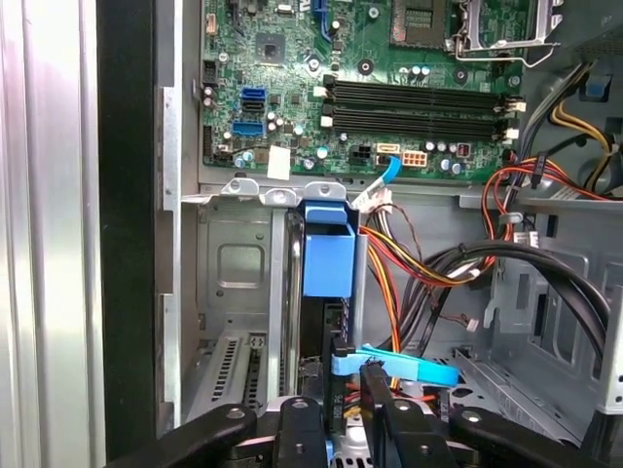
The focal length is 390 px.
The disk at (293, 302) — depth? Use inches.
6.8
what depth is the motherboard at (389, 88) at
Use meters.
0.296
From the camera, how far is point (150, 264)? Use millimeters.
143
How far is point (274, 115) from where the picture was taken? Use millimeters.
293
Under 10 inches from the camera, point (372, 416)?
Yes.
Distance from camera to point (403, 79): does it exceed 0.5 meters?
No.
